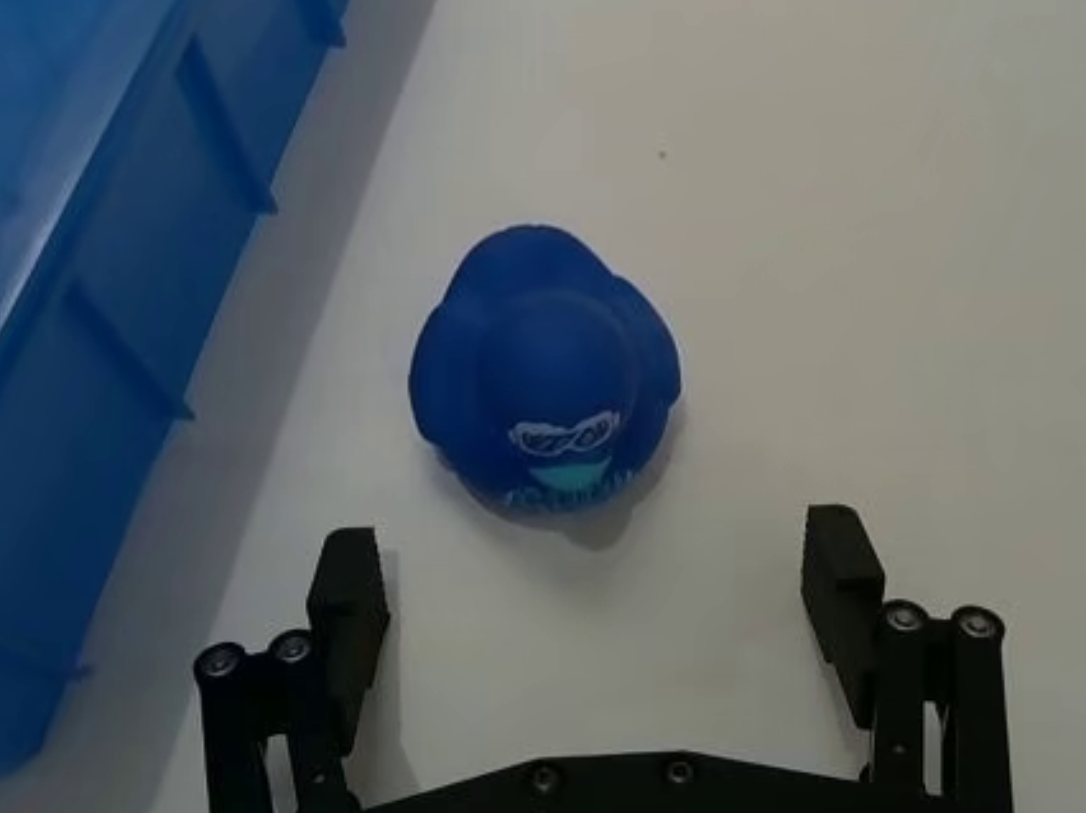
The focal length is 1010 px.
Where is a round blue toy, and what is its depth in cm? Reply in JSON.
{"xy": [541, 365], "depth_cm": 15.1}
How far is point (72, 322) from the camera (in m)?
0.145
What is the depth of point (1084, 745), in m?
0.165
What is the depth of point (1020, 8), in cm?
24.8
